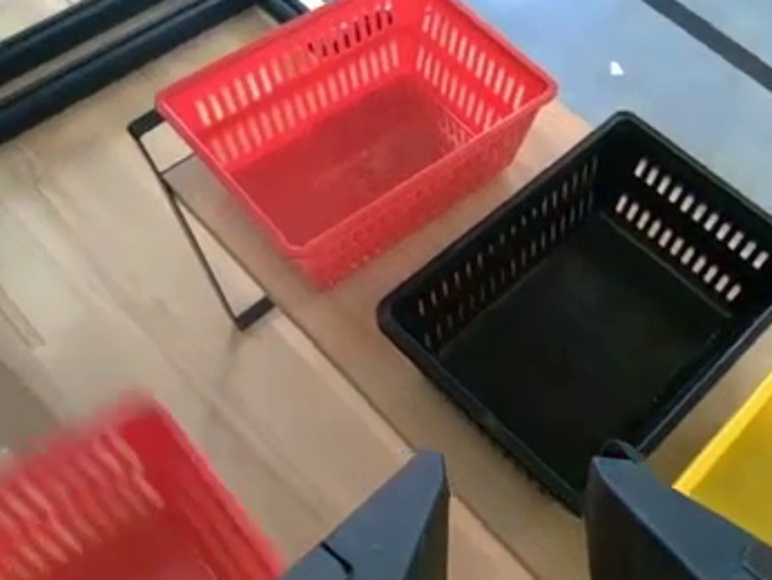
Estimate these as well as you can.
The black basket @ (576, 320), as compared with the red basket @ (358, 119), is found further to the right in the image.
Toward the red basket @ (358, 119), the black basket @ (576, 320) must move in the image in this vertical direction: up.
